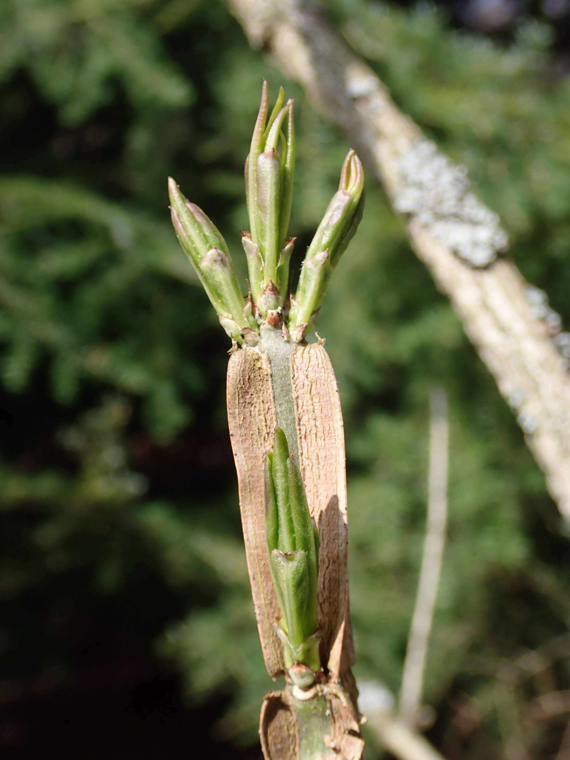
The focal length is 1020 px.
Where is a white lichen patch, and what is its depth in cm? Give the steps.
Pixel: (447, 205)
Edges: (405, 153), (493, 258)
Apparent size = √((493 − 405)² + (258 − 153)²) = 137 px
Physical size ≈ 2.3 cm
Distance from the camera = focal length × physical size ÷ apparent size = 1020 × 2.3 ÷ 137 = 17.1 cm
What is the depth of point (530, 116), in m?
0.226
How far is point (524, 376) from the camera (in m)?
0.150
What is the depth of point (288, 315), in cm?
10.0
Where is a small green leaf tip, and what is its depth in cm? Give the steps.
Pixel: (292, 555)
Edges: (277, 427), (304, 664)
Apparent size = √((304 − 277)² + (664 − 427)²) = 239 px
Physical size ≈ 2.2 cm
Distance from the camera = focal length × physical size ÷ apparent size = 1020 × 2.2 ÷ 239 = 9.4 cm
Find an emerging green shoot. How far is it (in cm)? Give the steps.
Pixel: (271, 236)
Edges: (248, 341), (292, 102)
Apparent size = √((292 − 248)² + (341 − 102)²) = 243 px
Physical size ≈ 2.4 cm
Distance from the camera = focal length × physical size ÷ apparent size = 1020 × 2.4 ÷ 243 = 10.1 cm
